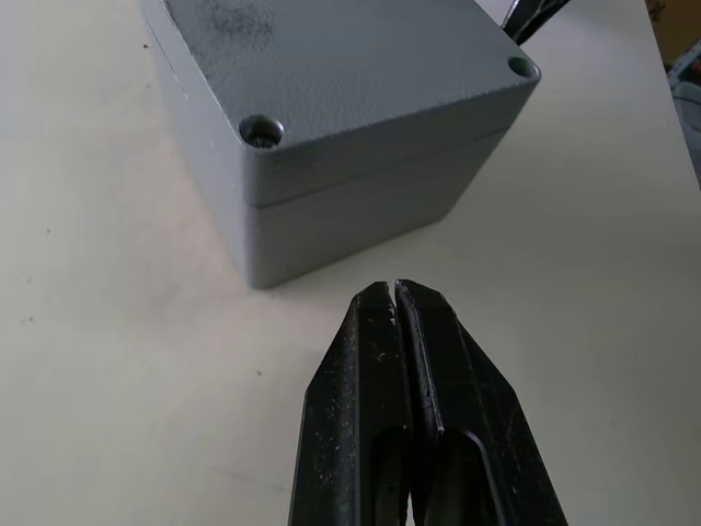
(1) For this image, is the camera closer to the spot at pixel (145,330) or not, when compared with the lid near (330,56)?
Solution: No
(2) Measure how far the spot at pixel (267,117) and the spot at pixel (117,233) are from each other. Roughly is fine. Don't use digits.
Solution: Seven centimetres
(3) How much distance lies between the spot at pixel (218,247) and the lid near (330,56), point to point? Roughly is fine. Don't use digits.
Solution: Seven centimetres
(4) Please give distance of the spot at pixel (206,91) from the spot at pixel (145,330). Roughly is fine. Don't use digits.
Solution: Seven centimetres
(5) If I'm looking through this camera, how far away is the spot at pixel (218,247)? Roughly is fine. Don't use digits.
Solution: Thirteen centimetres
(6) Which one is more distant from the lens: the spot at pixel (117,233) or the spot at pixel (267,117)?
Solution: The spot at pixel (117,233)
